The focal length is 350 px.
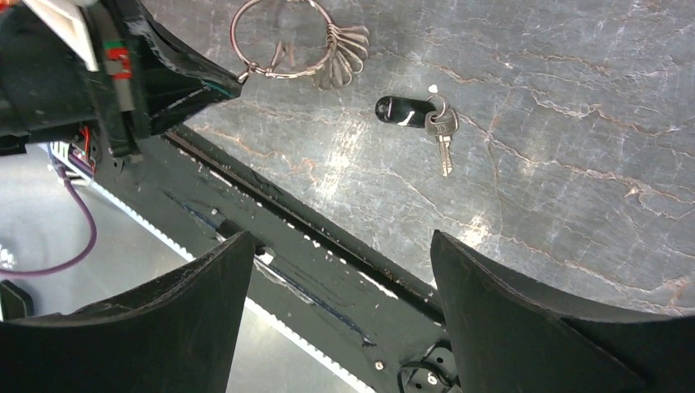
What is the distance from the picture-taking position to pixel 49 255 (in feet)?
1.84

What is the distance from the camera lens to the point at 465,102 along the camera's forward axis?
0.27 meters

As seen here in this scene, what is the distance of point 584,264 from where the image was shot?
0.27 meters

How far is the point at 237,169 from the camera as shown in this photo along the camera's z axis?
380 millimetres

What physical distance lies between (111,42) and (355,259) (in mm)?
257

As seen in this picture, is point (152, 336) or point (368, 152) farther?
point (368, 152)

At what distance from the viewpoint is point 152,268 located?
1.522 feet

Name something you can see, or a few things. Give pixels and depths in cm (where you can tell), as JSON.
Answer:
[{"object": "ring", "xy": [279, 75]}, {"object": "silvery key", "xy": [443, 139], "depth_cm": 28.2}]

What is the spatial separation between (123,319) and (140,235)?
457 mm

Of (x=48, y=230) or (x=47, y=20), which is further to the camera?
(x=48, y=230)

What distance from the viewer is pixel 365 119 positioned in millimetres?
304

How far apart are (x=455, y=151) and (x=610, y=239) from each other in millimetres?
128

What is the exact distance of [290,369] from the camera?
16.19 inches

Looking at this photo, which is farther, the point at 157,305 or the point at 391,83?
the point at 391,83

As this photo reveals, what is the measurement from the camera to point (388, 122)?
29.0 cm

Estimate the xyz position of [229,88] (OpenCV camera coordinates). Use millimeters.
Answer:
(-90, -84, 272)

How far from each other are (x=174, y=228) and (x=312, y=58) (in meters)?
0.27

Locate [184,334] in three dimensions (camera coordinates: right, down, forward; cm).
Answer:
(-3.9, 3.3, 8.5)
